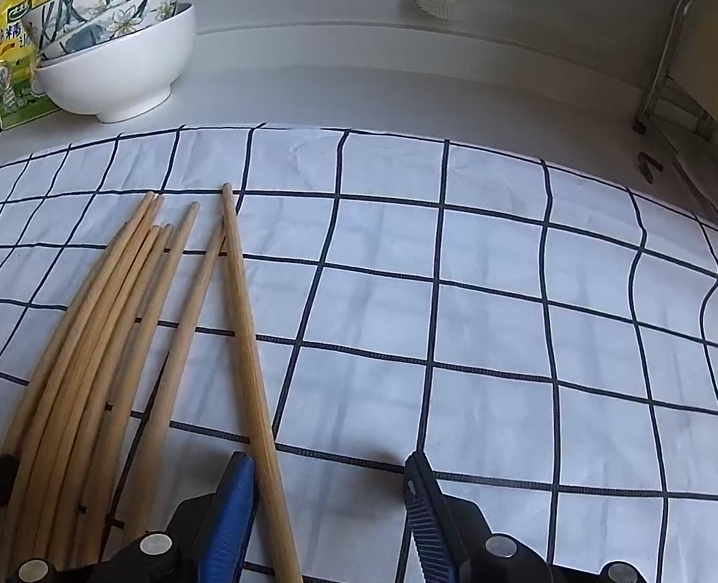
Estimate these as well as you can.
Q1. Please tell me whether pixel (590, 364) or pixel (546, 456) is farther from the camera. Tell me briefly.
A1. Pixel (590, 364), it's more distant.

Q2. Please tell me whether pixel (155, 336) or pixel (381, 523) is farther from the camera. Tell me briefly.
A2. Pixel (155, 336), it's more distant.

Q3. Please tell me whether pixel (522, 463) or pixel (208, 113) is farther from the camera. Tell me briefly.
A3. Pixel (208, 113), it's more distant.

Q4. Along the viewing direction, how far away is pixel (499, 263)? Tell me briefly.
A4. It's about 17.3cm away.

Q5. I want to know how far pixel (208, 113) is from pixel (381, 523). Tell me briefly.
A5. Estimated: 28.6cm.

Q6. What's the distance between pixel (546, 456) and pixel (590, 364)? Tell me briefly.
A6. 4.5cm

